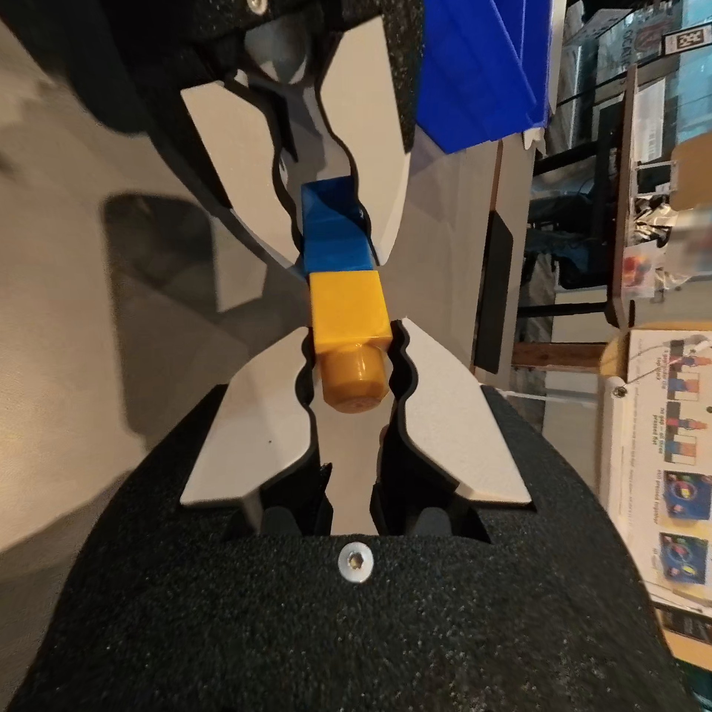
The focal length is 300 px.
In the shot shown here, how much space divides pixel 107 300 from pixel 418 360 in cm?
15.2

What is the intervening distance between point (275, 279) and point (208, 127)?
0.337ft

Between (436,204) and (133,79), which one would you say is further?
(436,204)

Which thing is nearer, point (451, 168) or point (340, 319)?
point (340, 319)

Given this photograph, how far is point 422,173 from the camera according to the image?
1.089ft

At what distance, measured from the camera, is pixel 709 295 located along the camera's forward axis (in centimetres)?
268.4

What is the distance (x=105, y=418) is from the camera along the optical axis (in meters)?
0.147

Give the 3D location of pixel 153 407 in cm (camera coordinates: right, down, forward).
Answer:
(-10.9, 2.8, 16.1)

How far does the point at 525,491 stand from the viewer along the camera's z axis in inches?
2.45

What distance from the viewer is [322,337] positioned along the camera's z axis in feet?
0.380

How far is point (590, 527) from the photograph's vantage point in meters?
0.056

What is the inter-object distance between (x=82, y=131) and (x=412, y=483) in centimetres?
20.3

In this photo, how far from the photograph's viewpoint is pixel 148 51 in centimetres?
9.6

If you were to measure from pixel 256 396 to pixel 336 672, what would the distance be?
6.2 centimetres

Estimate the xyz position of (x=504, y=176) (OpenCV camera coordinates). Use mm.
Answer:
(248, -301, 501)

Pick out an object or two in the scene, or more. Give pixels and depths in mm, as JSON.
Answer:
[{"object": "blue bin", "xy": [481, 69], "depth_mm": 247}, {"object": "yellow block", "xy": [344, 302], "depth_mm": 124}, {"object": "blue blocks", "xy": [333, 239], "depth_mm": 146}]

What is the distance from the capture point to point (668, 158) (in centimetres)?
153.8

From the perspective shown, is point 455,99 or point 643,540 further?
point 643,540
